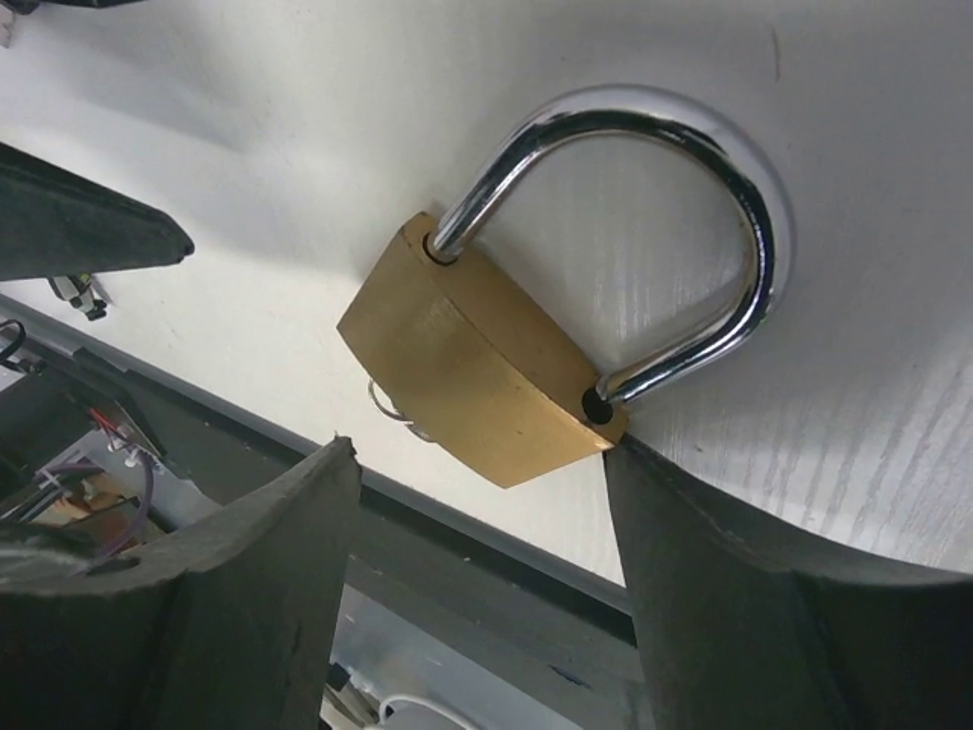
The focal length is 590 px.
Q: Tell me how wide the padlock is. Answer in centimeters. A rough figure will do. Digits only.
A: 5
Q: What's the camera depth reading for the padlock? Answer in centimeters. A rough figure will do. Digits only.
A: 13
